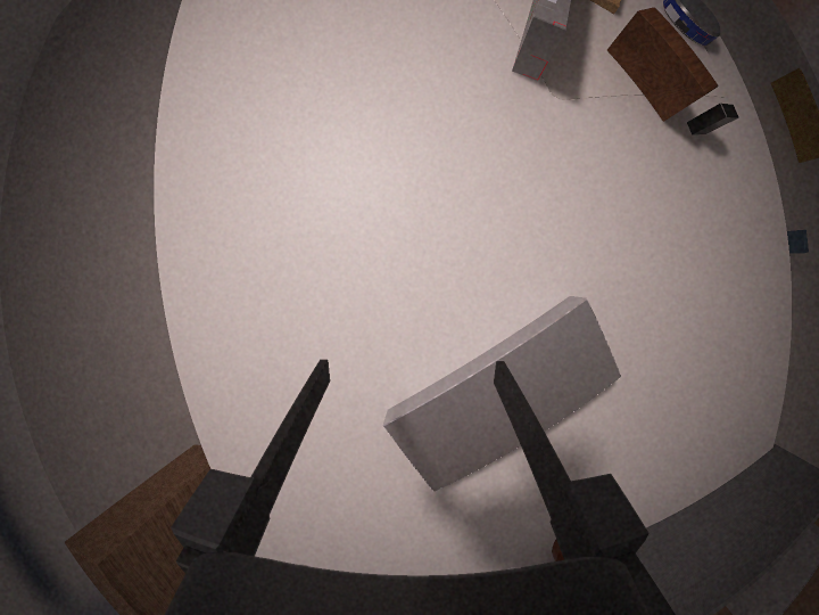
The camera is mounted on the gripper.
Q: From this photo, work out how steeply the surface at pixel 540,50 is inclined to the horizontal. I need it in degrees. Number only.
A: 90
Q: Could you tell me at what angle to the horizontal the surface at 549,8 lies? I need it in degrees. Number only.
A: 0
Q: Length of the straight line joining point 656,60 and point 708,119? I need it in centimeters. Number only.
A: 8.1
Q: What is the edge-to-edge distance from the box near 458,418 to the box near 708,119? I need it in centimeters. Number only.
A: 24.4
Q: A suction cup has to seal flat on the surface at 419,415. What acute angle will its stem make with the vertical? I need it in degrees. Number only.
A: 1
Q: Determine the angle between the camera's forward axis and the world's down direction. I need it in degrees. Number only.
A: 6
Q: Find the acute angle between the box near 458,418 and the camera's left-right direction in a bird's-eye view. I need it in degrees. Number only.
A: 33
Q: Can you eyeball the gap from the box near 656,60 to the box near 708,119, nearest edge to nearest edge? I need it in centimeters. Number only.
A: 1.6
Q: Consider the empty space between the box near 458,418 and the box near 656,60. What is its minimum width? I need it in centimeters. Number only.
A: 21.7
